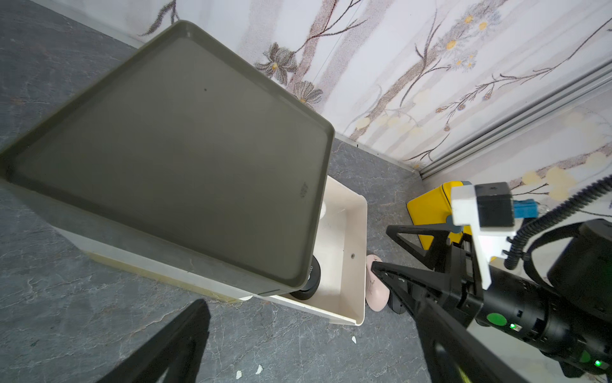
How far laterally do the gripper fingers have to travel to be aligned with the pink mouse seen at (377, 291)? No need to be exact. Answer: Looks like 14 centimetres right.
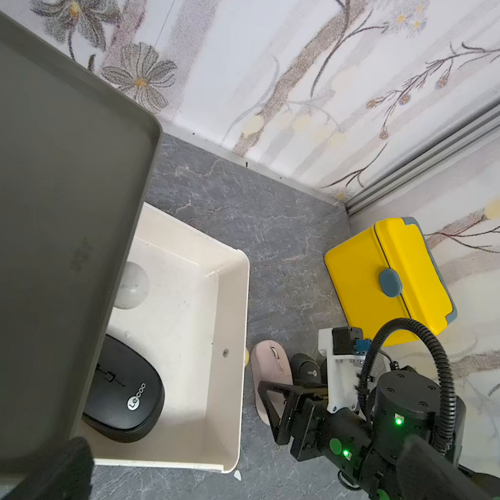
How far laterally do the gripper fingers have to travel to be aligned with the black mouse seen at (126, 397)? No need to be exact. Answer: Looks like 9 centimetres left.
